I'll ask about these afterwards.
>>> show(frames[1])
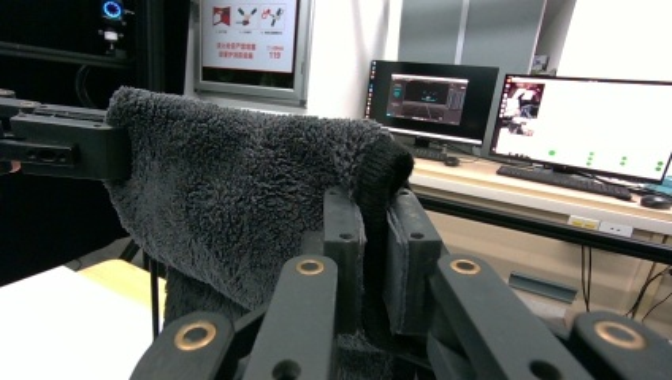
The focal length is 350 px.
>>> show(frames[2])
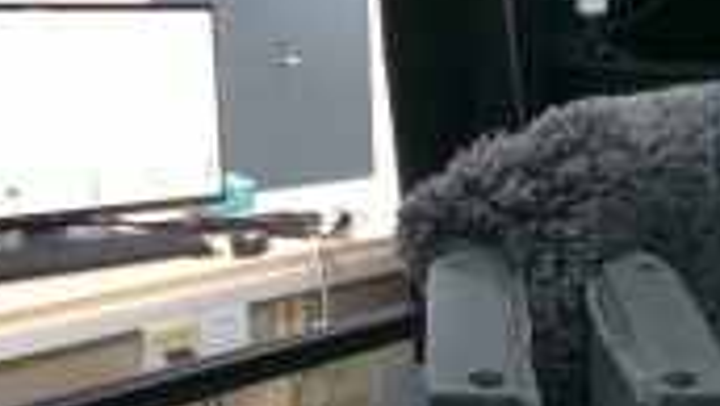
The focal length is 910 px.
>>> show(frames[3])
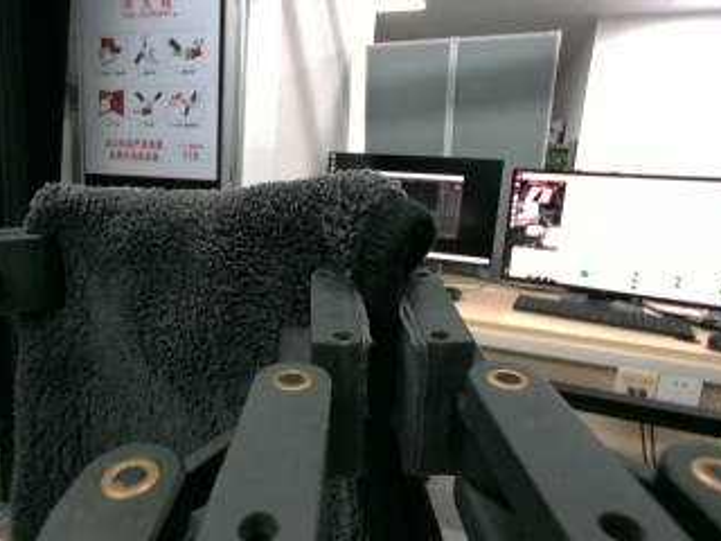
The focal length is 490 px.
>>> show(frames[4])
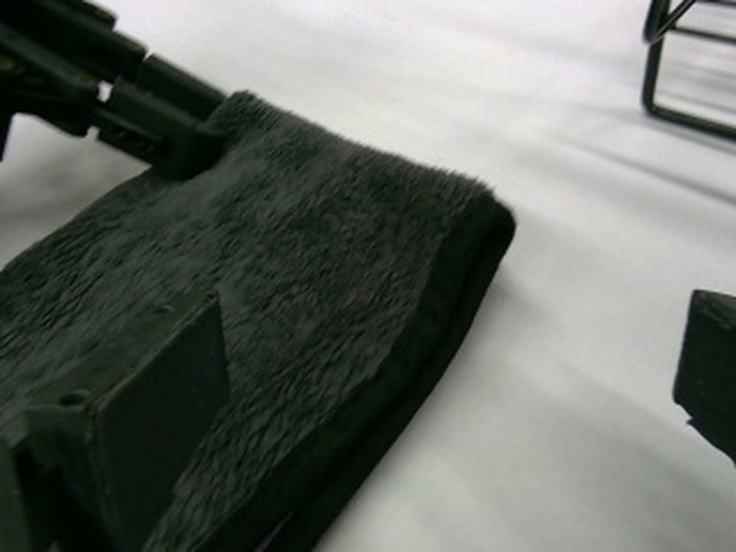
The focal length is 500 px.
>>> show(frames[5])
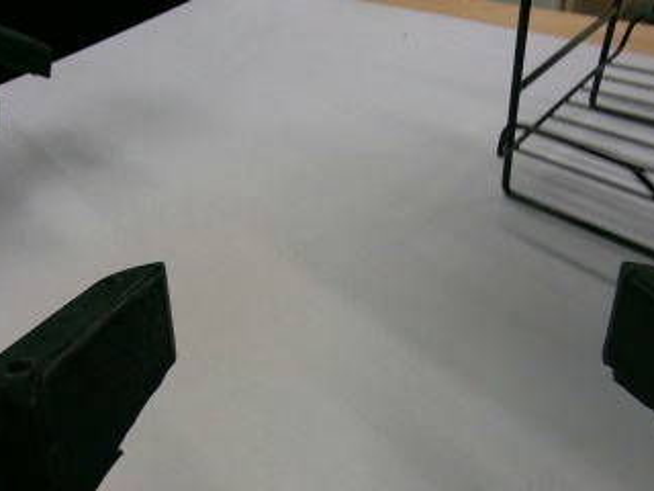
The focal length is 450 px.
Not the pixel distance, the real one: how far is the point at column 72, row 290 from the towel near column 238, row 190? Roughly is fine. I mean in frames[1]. 2 ft
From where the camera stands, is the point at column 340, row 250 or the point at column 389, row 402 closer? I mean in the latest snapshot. That's the point at column 389, row 402.
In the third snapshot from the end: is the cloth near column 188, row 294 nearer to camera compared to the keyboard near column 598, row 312 Yes
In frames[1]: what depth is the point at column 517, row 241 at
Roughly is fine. The point at column 517, row 241 sits about 4 ft away.
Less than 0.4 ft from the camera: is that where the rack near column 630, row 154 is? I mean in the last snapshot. No
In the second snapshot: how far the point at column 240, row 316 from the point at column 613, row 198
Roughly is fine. roughly 4 ft
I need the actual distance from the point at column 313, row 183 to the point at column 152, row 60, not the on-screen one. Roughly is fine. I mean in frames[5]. Just about 1 ft.
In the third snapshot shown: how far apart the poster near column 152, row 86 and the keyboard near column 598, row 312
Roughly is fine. Just about 5 ft.
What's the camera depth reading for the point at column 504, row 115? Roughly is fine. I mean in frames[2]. It's roughly 4 ft from the lens.
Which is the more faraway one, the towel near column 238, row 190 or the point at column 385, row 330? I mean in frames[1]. The towel near column 238, row 190 sits farther back.
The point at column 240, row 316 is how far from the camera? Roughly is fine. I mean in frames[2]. Roughly 5 ft from the viewpoint.
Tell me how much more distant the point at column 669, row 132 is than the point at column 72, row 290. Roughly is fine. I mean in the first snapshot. The point at column 669, row 132 sits 2 ft further back.
